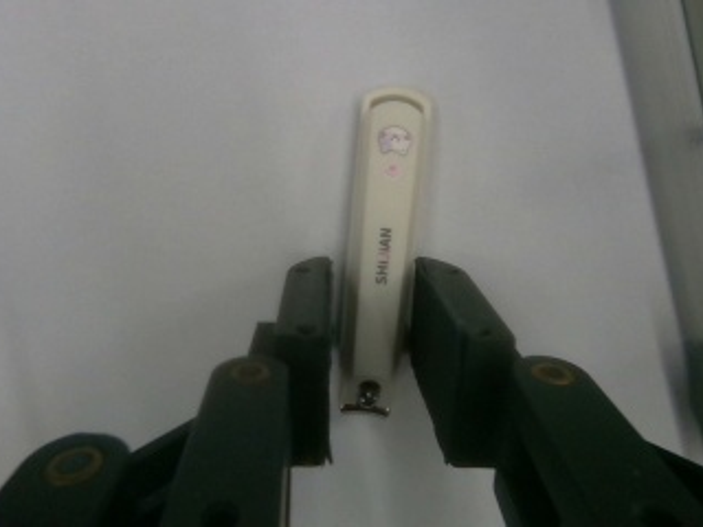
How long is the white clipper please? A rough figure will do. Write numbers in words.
Sixty-nine millimetres
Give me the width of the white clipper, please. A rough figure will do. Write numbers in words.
Twelve millimetres
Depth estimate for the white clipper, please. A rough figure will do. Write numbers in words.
One hundred three millimetres
